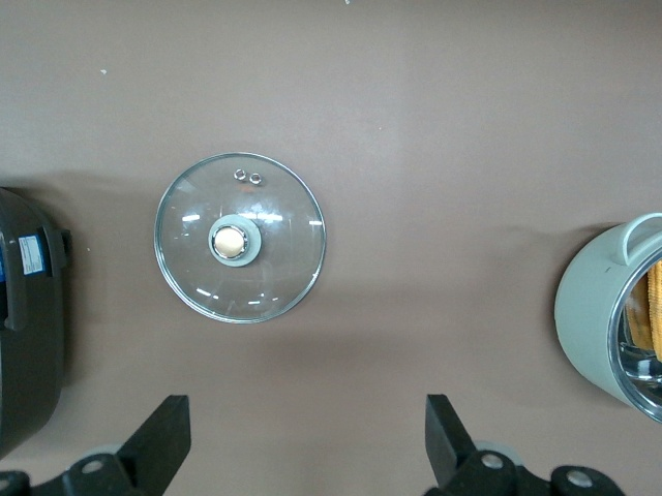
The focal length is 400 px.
<question>Can you estimate how wide the lid at 240,231 actually is? Give it in cm. Just the number.</question>
<answer>23.6</answer>
<question>Quick one: depth of the lid at 240,231? Give it in cm. Just the number.</question>
<answer>50.5</answer>
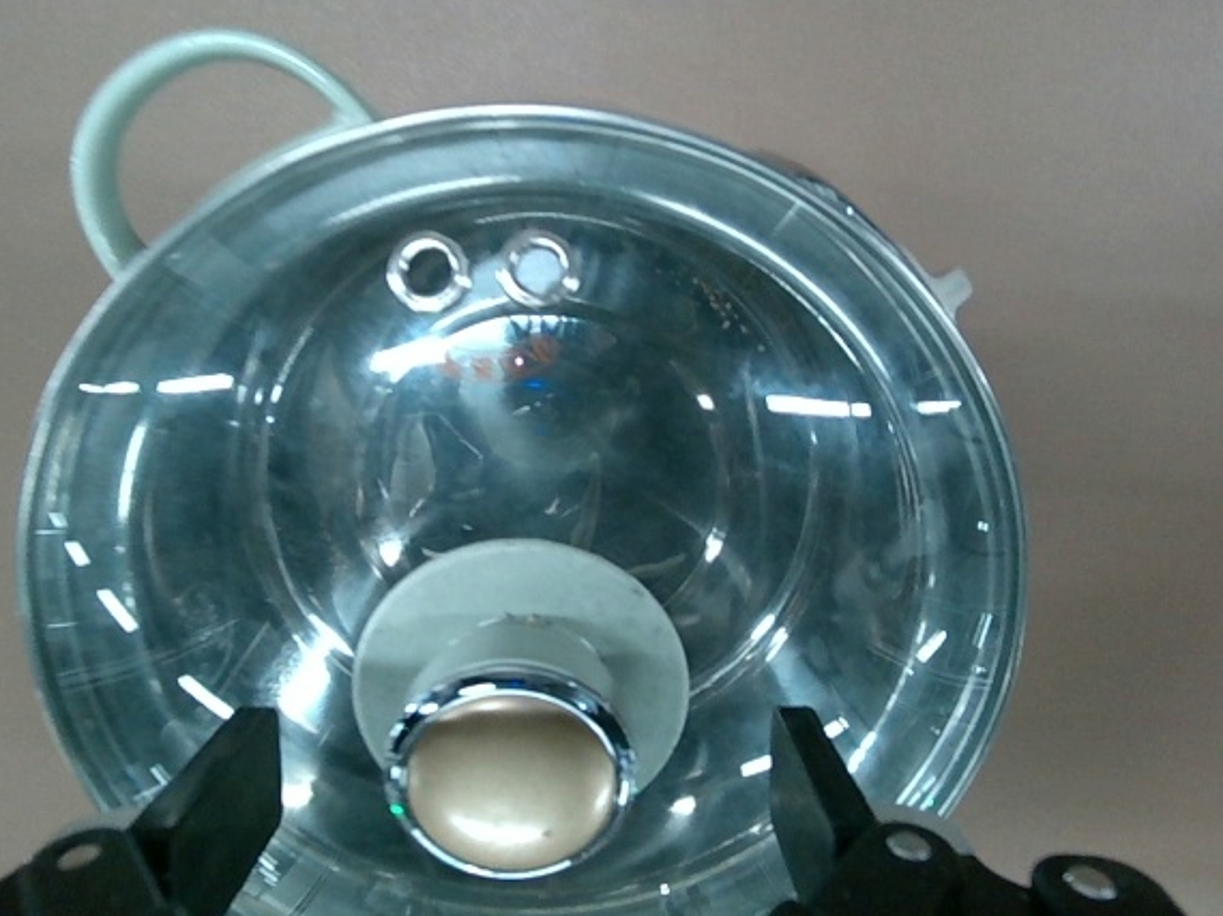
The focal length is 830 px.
<question>Can you estimate how wide the tan knob at 513,781 actually is? Give it in cm. Just the number.</question>
<answer>3.7</answer>
<question>Quick one: depth of the tan knob at 513,781? Give it in cm. Just the number.</question>
<answer>14.4</answer>
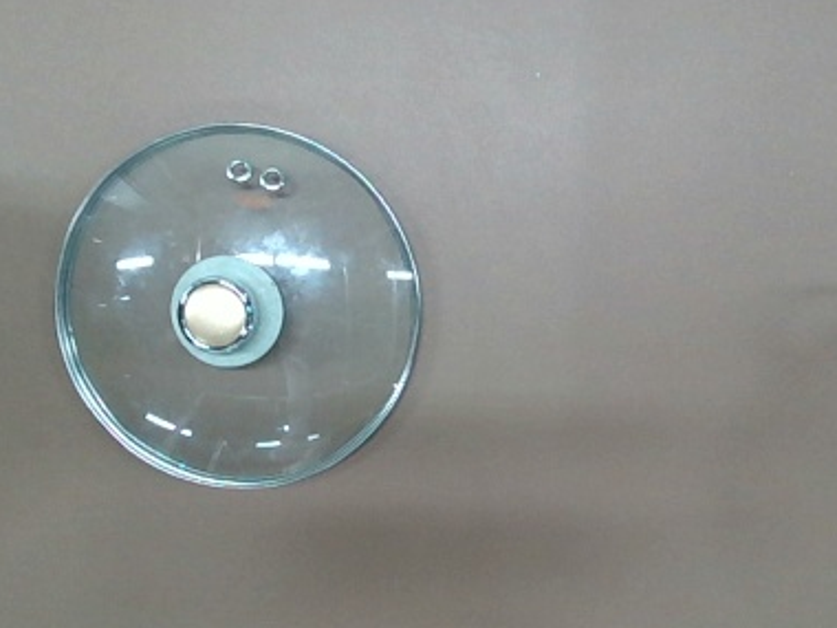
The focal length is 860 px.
<question>Quick one: depth of the lid at 238,296? Give it in cm. Just the number.</question>
<answer>50.3</answer>
